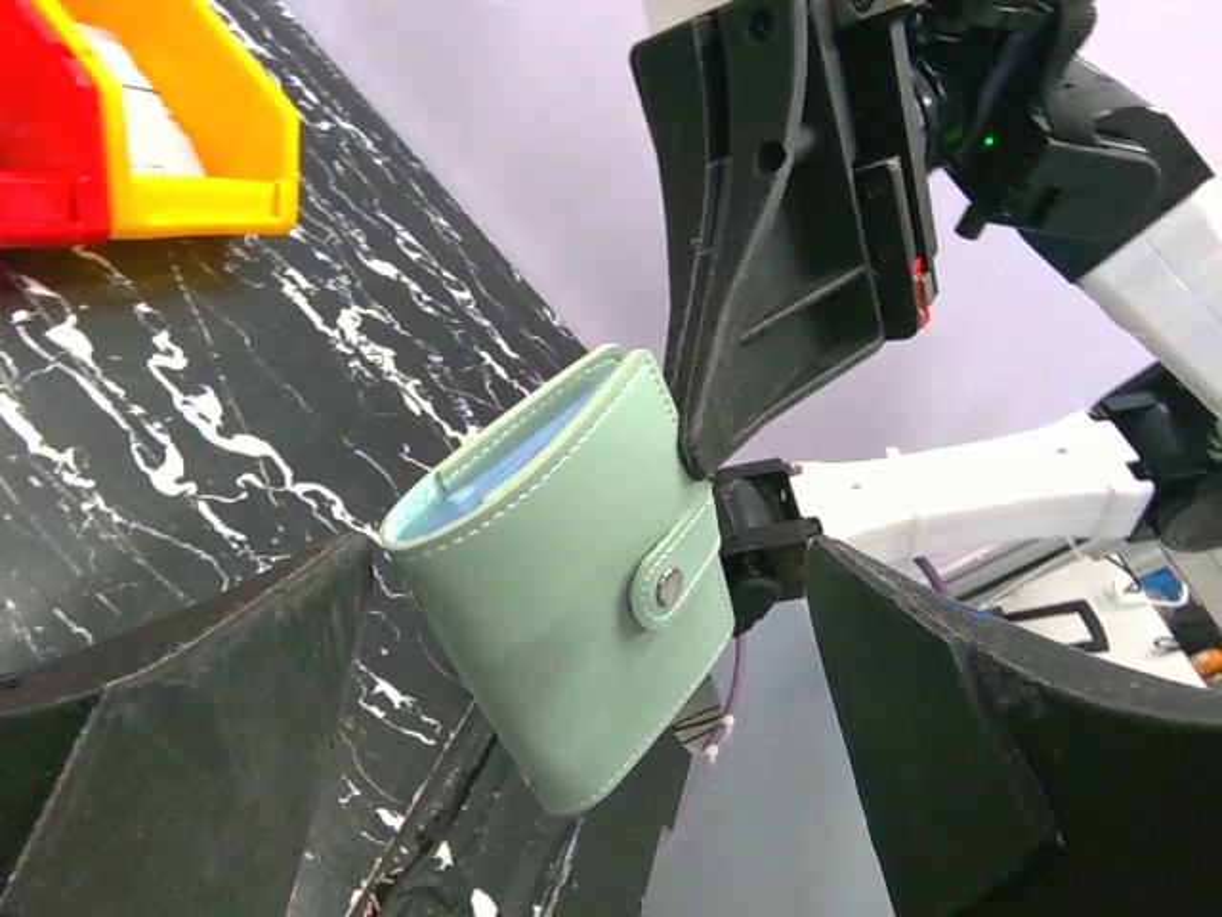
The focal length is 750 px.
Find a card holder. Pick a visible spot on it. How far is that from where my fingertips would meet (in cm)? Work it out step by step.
Where the fingertips would meet: at (587, 556), depth ≈ 14.9 cm
Card holder: at (558, 549), depth ≈ 15.4 cm
Ahead = object depth - fingertip depth = 15.4 - 14.9 = 0.5 cm
Right of the fingertips ≈ -0.6 cm
Down from the fingertips ≈ -0.1 cm
Distance = √(ahead² + right² + down²) = √(0.5² + (-0.6)² + (-0.1)²) = 0.8 cm
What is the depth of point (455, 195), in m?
0.703
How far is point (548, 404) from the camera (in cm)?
16.9
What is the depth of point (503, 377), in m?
0.585
